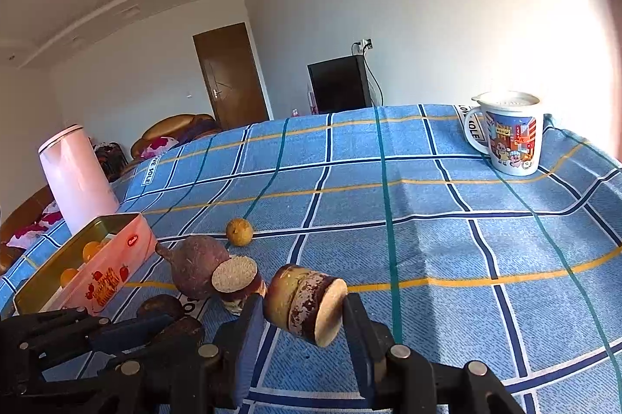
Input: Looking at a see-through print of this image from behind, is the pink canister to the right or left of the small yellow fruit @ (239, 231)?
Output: right
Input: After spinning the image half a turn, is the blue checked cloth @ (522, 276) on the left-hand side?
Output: yes
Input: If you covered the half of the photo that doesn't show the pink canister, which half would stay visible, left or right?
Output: left
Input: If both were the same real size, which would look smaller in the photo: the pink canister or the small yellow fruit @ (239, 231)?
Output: the pink canister
